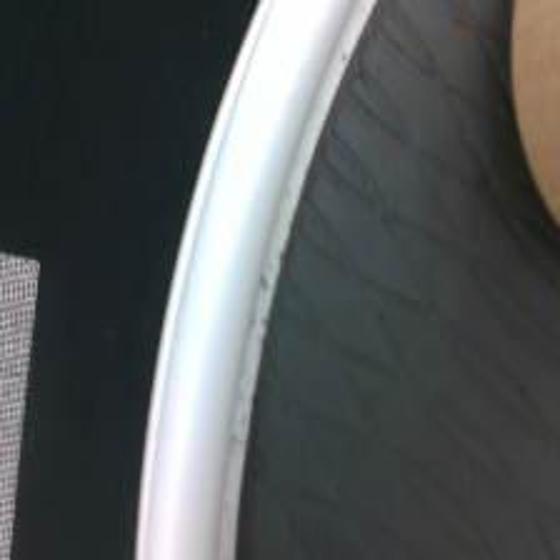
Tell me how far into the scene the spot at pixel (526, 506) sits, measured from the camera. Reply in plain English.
12.4 cm or so.
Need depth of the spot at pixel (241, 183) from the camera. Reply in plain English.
The depth is 10.8 cm.
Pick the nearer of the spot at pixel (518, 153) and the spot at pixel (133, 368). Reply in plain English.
That's the spot at pixel (518, 153).
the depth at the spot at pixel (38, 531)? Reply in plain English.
The spot at pixel (38, 531) sits about 27.7 cm away.
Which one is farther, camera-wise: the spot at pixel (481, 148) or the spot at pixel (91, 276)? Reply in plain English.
It would be the spot at pixel (91, 276).
